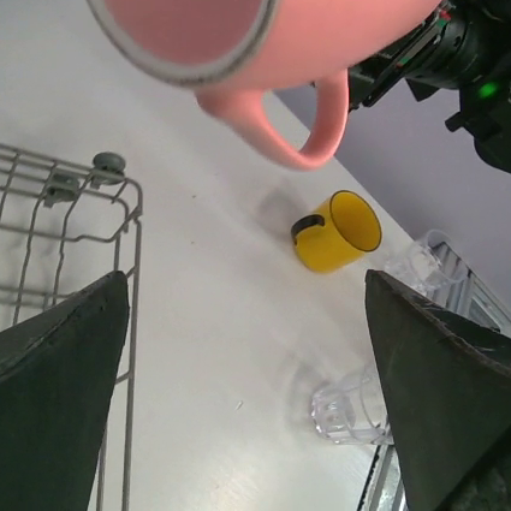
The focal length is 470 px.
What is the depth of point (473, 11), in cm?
26.5
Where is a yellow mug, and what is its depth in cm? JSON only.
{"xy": [340, 231], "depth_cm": 62.3}
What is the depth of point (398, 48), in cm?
21.8
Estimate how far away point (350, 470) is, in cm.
52.1
